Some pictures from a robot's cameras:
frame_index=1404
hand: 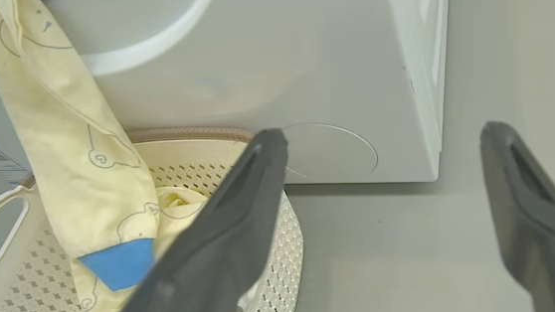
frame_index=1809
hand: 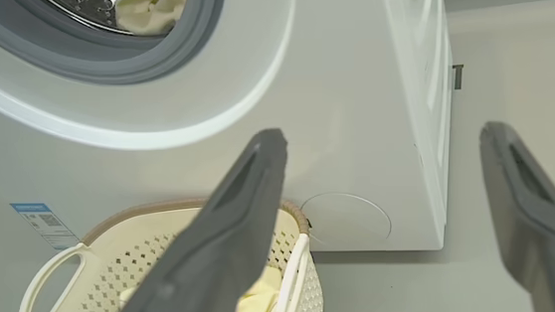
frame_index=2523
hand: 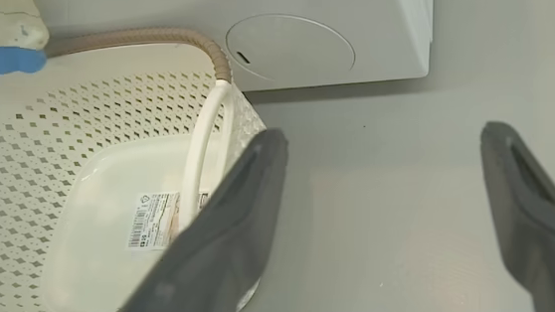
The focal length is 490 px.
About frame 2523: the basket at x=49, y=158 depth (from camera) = 22.4 inches
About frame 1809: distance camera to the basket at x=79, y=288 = 25.4 inches
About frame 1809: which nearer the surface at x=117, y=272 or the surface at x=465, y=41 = the surface at x=117, y=272
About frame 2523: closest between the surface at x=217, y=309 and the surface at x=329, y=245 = the surface at x=217, y=309
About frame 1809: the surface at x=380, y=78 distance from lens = 17.3 inches
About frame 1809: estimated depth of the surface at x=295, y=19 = 16.7 inches
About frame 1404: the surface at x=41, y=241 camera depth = 23.2 inches
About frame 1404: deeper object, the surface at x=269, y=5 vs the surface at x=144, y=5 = the surface at x=144, y=5
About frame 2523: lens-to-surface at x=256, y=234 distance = 3.7 inches
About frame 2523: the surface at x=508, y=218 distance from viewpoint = 3.5 inches
